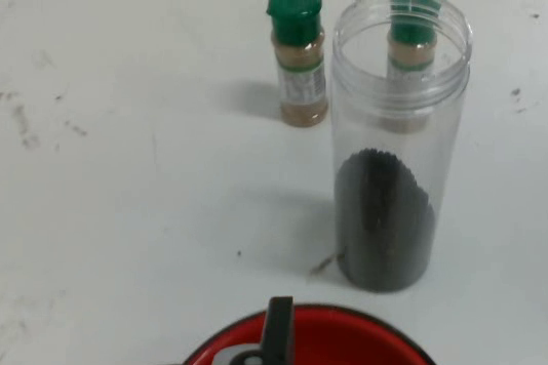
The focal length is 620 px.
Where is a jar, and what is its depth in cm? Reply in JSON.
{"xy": [400, 74], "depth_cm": 27.7}
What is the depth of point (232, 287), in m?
0.411
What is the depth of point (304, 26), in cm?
41.2
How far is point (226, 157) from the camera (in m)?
0.473
